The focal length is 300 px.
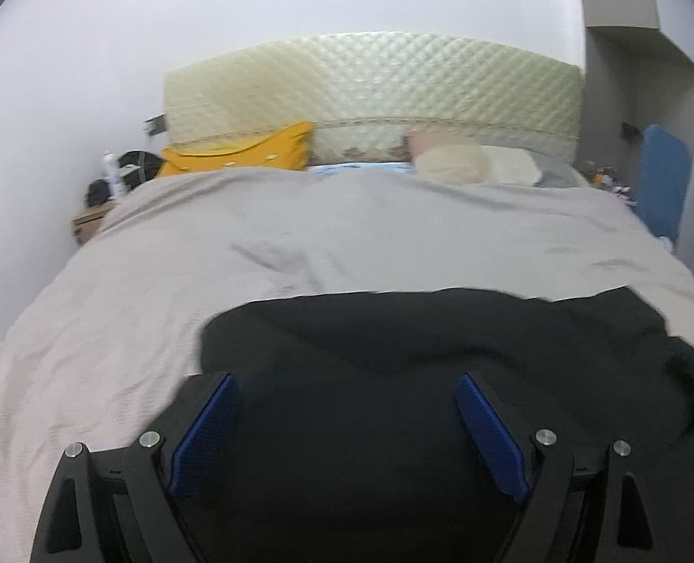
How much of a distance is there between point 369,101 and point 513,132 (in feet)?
1.828

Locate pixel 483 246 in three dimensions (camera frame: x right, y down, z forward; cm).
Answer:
(24.3, -6.3, 49.7)

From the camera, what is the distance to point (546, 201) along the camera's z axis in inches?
24.64

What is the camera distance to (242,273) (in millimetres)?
478

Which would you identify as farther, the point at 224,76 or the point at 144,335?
the point at 224,76

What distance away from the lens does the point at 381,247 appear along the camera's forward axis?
19.54 inches

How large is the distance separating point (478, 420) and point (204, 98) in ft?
4.227

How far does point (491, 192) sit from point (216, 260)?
2.081 feet

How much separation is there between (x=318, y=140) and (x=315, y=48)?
0.364 m

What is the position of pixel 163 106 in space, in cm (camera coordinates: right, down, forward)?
(-77.0, -74.3, 93.9)

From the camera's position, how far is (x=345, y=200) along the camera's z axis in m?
0.627

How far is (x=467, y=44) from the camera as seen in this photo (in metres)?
0.770

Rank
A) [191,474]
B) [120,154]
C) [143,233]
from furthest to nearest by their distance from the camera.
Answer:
[120,154], [143,233], [191,474]

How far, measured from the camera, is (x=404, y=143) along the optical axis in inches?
39.93

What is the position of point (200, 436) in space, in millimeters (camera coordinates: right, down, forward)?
(-45, 47, 76)

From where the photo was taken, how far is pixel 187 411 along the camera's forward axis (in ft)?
0.266

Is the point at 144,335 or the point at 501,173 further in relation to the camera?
the point at 501,173

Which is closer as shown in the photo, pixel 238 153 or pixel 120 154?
pixel 238 153

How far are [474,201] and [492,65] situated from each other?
672 mm

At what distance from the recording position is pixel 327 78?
0.902m

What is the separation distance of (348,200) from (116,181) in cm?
94.3

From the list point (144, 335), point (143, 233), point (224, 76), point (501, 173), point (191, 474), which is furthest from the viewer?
point (224, 76)

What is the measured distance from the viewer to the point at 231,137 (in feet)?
3.359
